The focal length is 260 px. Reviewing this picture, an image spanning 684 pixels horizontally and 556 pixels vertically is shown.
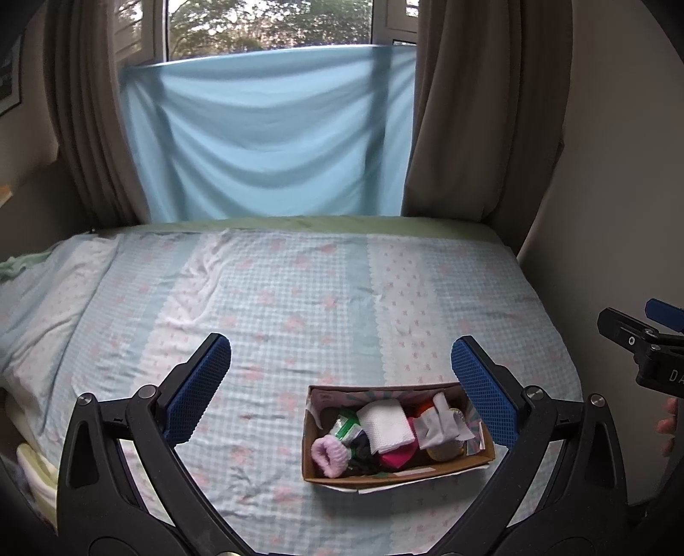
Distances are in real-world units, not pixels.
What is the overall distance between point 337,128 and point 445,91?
0.451m

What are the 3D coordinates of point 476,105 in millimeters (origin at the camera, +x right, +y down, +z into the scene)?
(433, -504, 658)

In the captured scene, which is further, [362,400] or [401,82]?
[401,82]

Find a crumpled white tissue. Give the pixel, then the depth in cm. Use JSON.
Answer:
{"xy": [442, 425], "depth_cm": 36.3}

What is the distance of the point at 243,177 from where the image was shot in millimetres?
1053

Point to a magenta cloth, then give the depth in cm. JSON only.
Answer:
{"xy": [399, 456], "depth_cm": 34.9}

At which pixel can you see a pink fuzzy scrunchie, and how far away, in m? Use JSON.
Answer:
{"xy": [329, 454], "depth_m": 0.339}

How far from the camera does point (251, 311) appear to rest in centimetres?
64.2

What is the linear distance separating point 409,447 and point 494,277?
59.4 centimetres

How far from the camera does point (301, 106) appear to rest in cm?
87.4

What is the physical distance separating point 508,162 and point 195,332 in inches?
45.18

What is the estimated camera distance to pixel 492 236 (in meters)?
0.911

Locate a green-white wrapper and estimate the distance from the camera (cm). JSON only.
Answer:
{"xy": [346, 427], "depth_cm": 41.1}

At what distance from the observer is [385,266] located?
771mm

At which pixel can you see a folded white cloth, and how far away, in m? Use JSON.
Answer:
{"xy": [387, 425], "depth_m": 0.387}

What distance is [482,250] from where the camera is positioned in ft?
2.731

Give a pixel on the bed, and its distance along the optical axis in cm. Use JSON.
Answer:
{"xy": [278, 299], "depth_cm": 67.4}

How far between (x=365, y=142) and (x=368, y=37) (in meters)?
0.445

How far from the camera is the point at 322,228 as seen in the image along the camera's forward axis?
0.899 metres

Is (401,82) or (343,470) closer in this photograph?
(343,470)

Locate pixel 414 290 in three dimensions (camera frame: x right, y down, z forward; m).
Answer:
(0.201, 0.078, 0.707)

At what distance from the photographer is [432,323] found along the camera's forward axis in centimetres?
62.7

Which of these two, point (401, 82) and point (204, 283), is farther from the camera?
point (401, 82)
